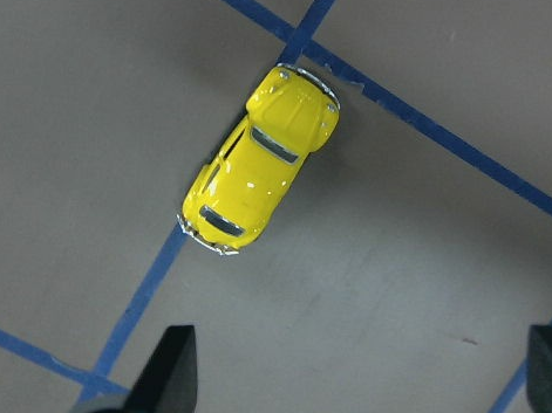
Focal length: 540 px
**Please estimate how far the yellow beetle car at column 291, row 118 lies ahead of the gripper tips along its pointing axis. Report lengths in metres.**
0.120 m

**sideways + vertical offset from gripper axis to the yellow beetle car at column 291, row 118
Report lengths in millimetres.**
Left by 25 mm, then up by 58 mm

